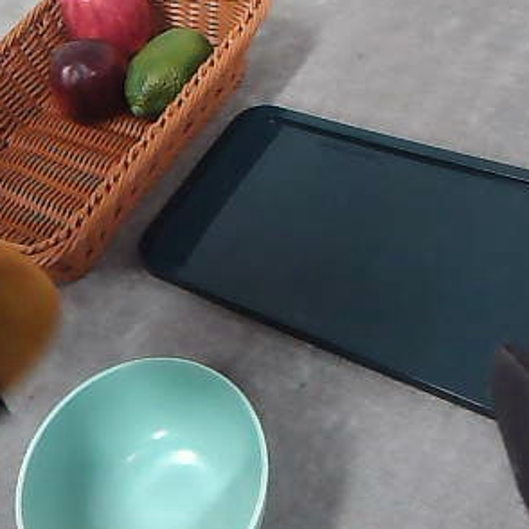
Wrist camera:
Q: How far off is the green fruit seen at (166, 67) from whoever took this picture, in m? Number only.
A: 0.580
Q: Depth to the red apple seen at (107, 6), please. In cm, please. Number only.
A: 62.3
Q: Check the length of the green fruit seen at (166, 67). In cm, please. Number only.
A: 7.6
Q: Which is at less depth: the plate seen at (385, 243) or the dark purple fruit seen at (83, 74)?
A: plate
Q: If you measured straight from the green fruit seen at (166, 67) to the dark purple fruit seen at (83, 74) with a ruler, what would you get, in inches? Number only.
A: 2.4
